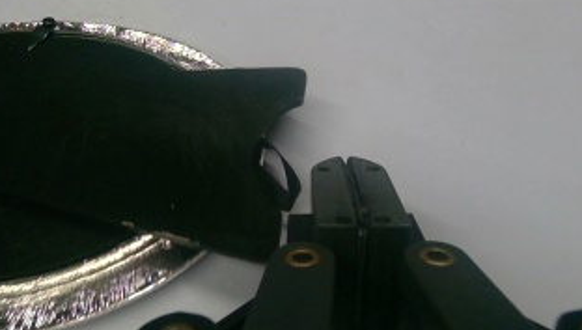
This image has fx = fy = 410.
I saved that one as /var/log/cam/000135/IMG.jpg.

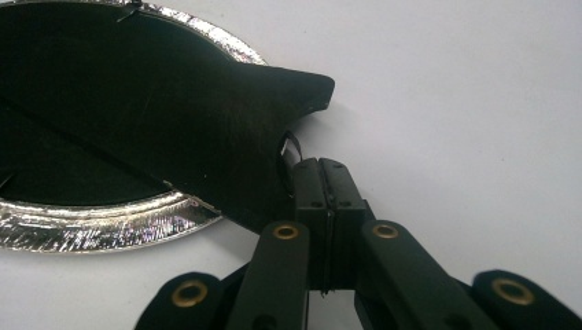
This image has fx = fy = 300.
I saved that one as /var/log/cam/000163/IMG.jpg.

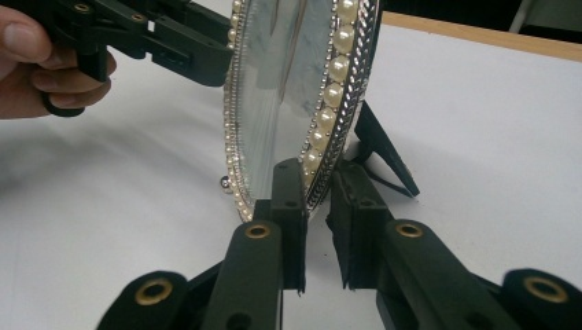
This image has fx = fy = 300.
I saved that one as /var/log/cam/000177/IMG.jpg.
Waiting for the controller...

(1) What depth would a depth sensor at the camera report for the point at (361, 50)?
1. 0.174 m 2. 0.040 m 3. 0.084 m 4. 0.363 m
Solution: 3. 0.084 m
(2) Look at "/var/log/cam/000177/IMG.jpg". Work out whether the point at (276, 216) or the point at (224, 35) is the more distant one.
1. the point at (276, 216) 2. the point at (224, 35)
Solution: 2. the point at (224, 35)
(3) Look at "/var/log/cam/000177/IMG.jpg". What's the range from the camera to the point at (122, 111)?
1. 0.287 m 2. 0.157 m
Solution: 1. 0.287 m
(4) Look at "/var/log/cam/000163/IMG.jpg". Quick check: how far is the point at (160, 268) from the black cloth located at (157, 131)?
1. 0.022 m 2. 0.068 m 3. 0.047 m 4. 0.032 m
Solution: 3. 0.047 m
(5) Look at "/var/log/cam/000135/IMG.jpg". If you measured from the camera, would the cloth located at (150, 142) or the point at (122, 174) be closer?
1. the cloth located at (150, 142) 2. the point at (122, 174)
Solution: 2. the point at (122, 174)
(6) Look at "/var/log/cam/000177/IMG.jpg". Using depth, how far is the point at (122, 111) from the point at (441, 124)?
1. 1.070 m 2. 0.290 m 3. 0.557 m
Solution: 2. 0.290 m
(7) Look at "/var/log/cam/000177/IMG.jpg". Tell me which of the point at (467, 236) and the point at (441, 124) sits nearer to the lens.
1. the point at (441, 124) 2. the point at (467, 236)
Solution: 2. the point at (467, 236)
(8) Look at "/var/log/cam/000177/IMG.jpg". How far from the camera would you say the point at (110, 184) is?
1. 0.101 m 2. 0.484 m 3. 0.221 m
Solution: 3. 0.221 m
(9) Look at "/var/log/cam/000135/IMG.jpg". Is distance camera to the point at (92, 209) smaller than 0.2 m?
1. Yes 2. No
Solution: 1. Yes
